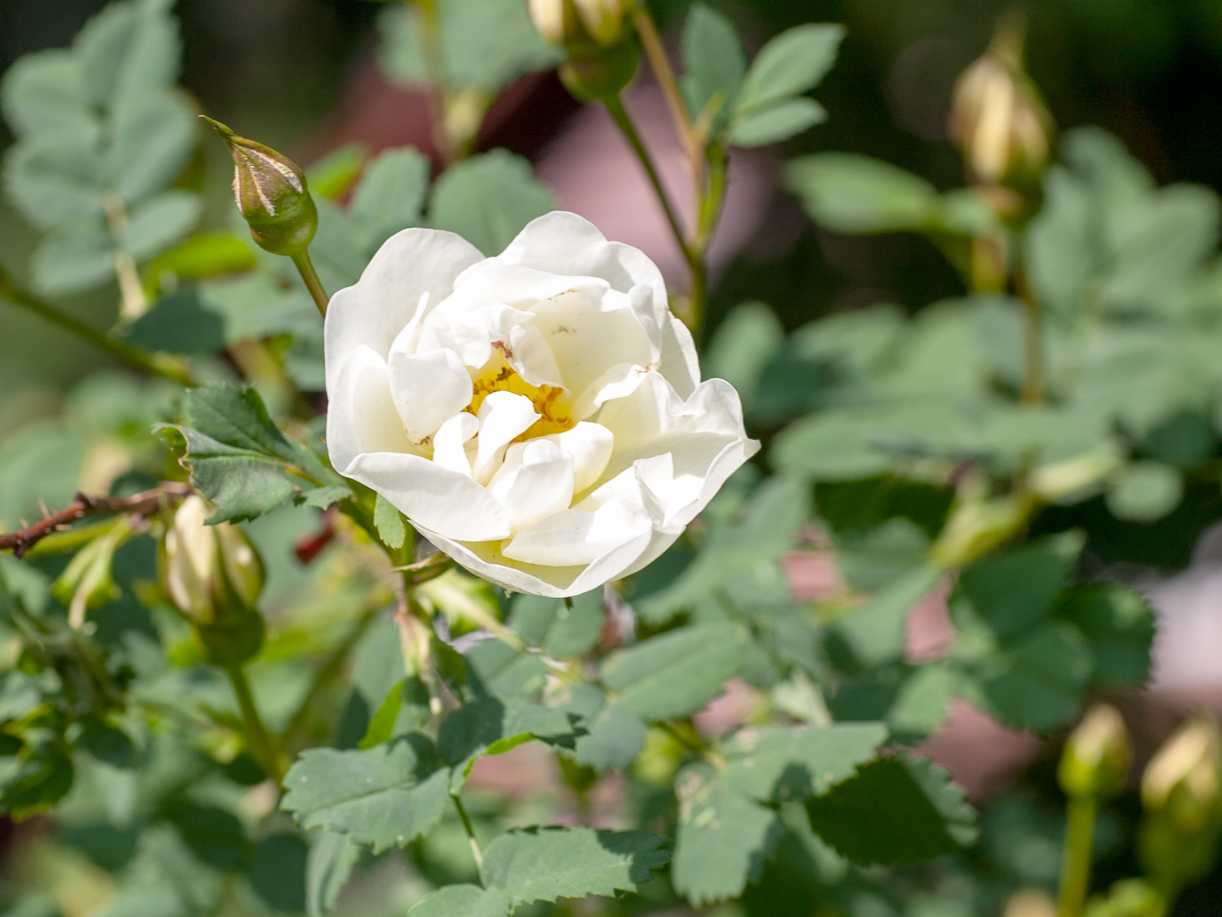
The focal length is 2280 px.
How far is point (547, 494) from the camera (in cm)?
24.1
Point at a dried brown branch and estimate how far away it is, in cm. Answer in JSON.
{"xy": [28, 532], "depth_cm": 25.7}
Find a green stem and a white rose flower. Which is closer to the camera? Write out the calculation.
Green stem: pixel (46, 307), depth ≈ 32.1 cm
White rose flower: pixel (530, 403), depth ≈ 25.7 cm
Depths: 25.7 < 32.1
Closer to the camera: white rose flower
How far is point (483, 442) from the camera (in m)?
0.249
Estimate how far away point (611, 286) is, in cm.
25.8
